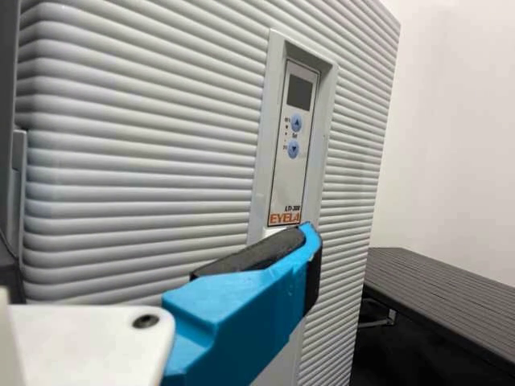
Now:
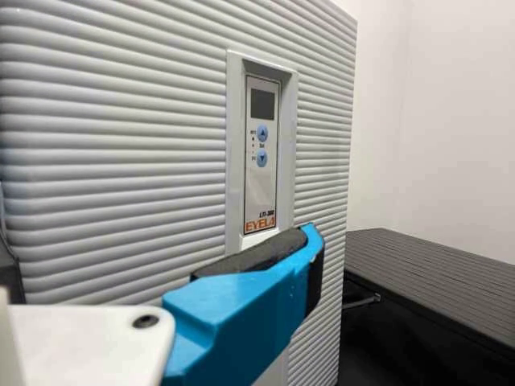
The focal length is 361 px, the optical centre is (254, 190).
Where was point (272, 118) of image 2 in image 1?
[308, 109]
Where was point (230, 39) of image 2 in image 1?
[274, 18]
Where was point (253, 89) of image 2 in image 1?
[292, 75]
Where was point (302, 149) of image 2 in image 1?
[334, 147]
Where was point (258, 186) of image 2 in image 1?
[287, 178]
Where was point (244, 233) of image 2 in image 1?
[267, 225]
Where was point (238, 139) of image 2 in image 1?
[272, 124]
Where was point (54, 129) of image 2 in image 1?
[86, 83]
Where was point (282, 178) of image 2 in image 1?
[312, 174]
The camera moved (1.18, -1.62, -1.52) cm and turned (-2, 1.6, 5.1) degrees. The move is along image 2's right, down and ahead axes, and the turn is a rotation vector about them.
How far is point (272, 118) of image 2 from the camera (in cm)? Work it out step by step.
Same point in image 1: (308, 109)
Lens distortion: small
Corrected for the turn = (308, 109) rotated by (2, -1.6, -5.1) degrees = (290, 92)
Parallax in y = 92 - 118 = -26 px
Pixels from centre = 92 - 190 = -98 px
Depth = (focal length × move down - pixels from centre × move ahead) / parallax = (361 × (-1.62) - (-98) × (-1.52)) / (-26) = (-584.82 - 148.96) / (-26) = -733.78 / (-26) = 28.2 cm
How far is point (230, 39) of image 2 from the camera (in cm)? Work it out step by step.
Same point in image 1: (274, 18)
Lens distortion: small
Corrected for the turn = (274, 18) rotated by (2, -1.6, -5.1) degrees = (248, 2)
Parallax in y = 2 - 39 = -37 px
Pixels from centre = 2 - 190 = -188 px
Depth = (focal length × move down - pixels from centre × move ahead) / parallax = (361 × (-1.62) - (-188) × (-1.52)) / (-37) = (-584.82 - 285.76) / (-37) = -870.58 / (-37) = 23.5 cm
